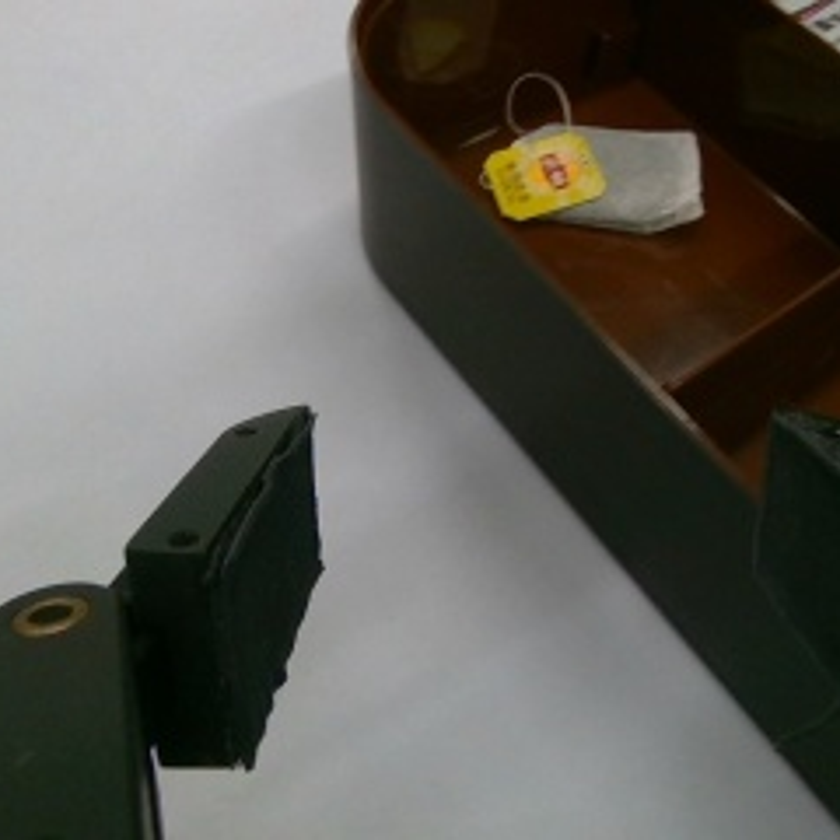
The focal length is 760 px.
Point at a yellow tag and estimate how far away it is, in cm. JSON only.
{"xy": [547, 180], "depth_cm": 22.7}
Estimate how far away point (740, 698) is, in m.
0.164
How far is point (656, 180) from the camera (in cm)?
22.8
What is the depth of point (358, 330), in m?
0.208
